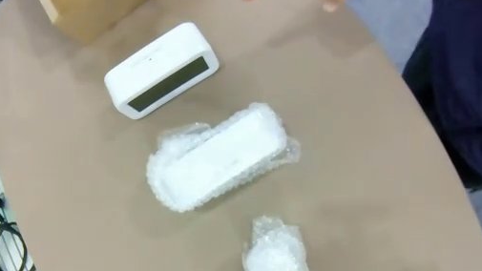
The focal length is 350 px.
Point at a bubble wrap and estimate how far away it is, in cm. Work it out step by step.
Location: (200, 161)
Edges: (150, 184), (282, 123)
Span in pixels = √((282 - 150)² + (184 - 123)²) = 145 px
True span ≈ 15.4 cm
Depth = focal length × true span / span in pixels = 350 × 15.4 / 145 = 37.2 cm
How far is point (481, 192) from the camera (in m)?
1.06
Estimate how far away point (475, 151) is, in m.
0.41
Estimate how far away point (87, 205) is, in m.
0.48
